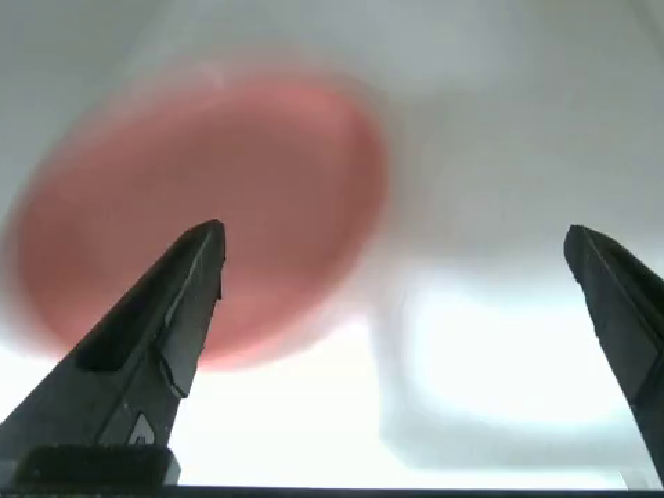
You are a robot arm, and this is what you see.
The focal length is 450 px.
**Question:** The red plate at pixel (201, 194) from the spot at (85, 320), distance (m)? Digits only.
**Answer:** 0.082

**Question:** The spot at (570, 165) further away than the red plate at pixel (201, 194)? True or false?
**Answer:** False.

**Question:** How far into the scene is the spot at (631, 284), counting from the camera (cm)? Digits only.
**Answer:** 9.2

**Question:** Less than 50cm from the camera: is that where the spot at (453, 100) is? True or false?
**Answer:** True.

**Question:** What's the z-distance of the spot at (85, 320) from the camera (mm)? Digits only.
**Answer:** 223

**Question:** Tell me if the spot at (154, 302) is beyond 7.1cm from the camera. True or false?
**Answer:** True.

